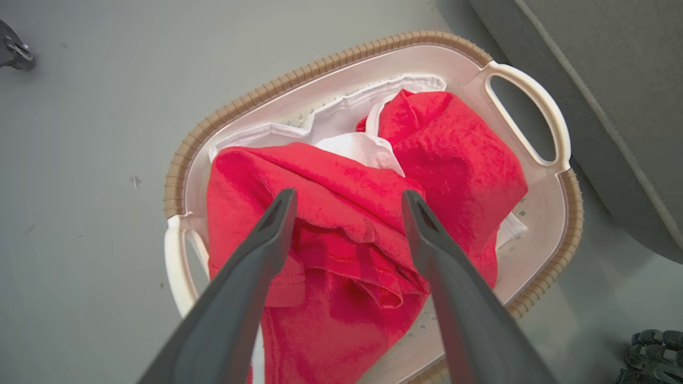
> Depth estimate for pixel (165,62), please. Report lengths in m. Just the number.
0.36
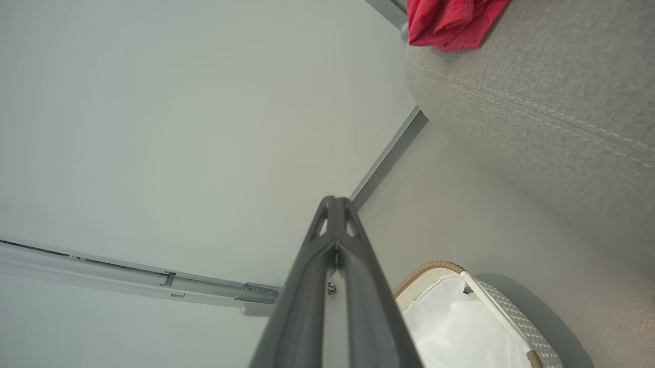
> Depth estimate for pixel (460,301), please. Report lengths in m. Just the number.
0.44
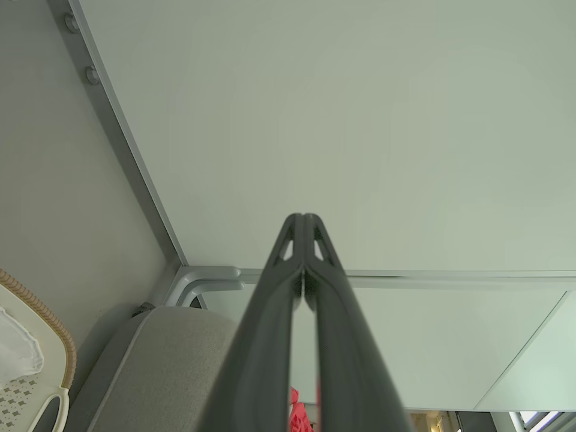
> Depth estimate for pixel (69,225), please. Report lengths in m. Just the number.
0.60
